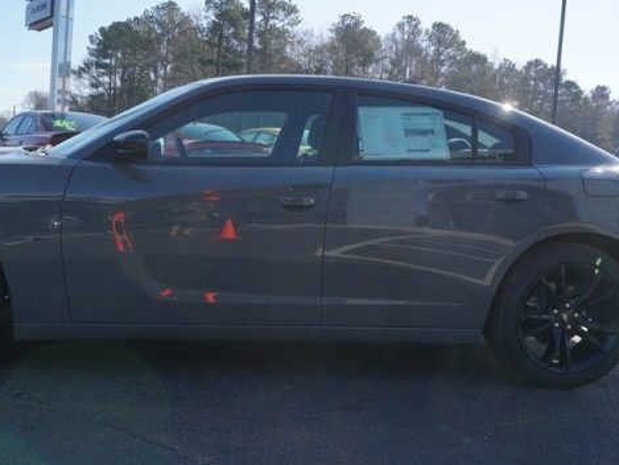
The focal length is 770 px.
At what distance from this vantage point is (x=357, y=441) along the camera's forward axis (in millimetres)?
3320

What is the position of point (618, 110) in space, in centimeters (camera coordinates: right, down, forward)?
(3017, -1199, 7846)

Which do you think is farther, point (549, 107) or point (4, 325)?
point (549, 107)

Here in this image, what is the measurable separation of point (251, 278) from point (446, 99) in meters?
1.44

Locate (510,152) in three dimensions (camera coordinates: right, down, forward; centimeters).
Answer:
(105, -42, 415)

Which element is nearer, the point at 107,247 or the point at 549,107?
the point at 107,247

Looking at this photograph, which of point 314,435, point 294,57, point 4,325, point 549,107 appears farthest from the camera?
point 549,107

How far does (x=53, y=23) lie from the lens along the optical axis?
20.9m

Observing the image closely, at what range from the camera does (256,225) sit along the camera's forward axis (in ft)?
12.3

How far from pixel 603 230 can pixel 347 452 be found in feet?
6.20

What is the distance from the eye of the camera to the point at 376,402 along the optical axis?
3.81 meters

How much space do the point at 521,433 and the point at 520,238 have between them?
1.01 metres

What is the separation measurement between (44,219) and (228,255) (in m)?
0.91

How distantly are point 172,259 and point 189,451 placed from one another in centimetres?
99

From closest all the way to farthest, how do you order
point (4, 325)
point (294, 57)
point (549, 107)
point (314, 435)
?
point (314, 435) < point (4, 325) < point (294, 57) < point (549, 107)

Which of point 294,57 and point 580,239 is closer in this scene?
point 580,239

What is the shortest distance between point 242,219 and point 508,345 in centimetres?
155

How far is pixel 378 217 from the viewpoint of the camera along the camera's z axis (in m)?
3.85

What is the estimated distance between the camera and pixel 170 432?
323 cm

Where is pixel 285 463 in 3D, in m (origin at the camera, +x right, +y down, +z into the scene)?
(-0.10, 0.92, 3.04)

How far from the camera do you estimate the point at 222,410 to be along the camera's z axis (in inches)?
139

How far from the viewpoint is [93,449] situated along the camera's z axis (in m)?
3.00

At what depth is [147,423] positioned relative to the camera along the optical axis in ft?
10.8
